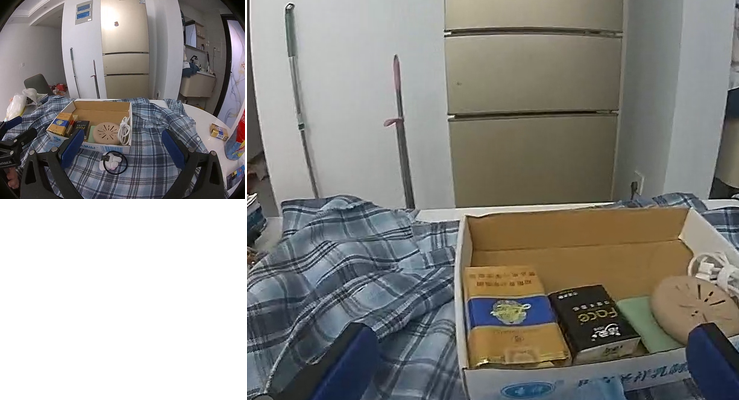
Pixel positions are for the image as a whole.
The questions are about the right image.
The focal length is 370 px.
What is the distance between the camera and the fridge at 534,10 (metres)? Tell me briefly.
Somewhere near 0.942 m.

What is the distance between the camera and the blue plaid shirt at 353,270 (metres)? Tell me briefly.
Somewhere near 0.305 m.

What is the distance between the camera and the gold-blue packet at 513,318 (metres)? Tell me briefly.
Somewhere near 0.216 m.

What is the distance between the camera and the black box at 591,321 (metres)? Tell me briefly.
Somewhere near 0.239 m.

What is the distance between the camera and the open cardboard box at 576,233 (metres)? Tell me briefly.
Somewhere near 0.357 m.

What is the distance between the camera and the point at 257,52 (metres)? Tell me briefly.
Somewhere near 1.331 m.

